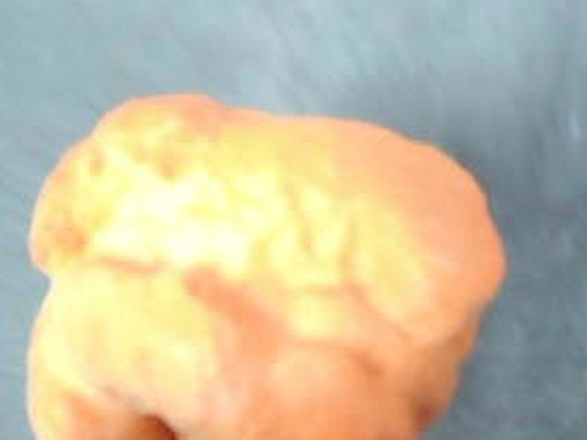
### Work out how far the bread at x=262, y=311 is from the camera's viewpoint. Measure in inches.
3.6in

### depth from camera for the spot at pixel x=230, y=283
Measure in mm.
92mm

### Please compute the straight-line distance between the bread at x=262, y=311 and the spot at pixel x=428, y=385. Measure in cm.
1.9cm

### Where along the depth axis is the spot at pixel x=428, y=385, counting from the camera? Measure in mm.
97mm

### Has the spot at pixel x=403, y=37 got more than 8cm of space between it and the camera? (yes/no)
Yes

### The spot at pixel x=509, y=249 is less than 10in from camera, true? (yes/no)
Yes

